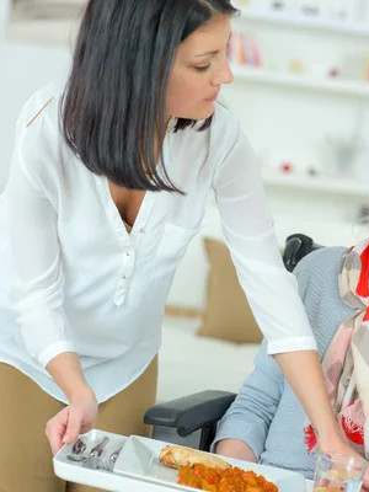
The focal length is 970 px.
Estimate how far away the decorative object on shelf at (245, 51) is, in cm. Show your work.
Edges: (245, 32), (245, 65)
True size: about 18.3 cm
Size in pixels = 65 - 32 = 33 px
Depth = focal length * true size / size in pixels = 970 * 18.3 / 33 = 537.9 cm
